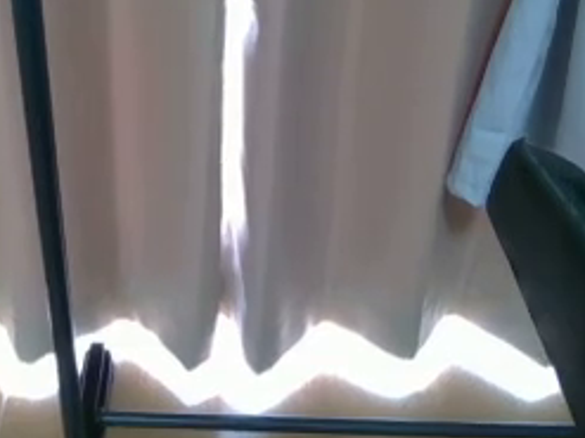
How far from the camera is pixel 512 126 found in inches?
31.92

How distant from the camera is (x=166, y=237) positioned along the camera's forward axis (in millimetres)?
909

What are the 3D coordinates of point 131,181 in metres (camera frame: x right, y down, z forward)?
(-0.190, -0.046, 0.894)

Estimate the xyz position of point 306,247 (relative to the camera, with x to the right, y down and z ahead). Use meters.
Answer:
(0.013, 0.033, 0.949)

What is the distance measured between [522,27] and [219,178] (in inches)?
13.05

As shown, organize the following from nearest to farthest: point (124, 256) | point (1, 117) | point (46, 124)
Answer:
point (46, 124), point (1, 117), point (124, 256)

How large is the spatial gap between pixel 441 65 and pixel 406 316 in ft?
1.111

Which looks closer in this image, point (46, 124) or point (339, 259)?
point (46, 124)

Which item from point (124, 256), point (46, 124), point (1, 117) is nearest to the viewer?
point (46, 124)

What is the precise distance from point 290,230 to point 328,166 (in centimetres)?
8.6

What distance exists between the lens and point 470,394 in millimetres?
1035

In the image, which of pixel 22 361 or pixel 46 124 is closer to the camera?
pixel 46 124

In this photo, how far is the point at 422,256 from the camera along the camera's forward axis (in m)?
0.940

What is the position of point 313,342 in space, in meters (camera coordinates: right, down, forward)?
(0.023, 0.160, 1.042)

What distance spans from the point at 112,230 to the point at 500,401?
20.89 inches

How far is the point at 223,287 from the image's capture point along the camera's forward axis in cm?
94.7

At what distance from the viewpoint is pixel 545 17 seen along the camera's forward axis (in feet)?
2.495

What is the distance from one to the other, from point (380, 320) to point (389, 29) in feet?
1.264

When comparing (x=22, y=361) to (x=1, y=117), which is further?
(x=22, y=361)

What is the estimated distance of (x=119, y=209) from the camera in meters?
0.925

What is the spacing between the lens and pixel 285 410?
99.0 centimetres

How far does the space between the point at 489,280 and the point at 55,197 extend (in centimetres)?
59.0

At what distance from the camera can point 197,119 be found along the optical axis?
80.5cm
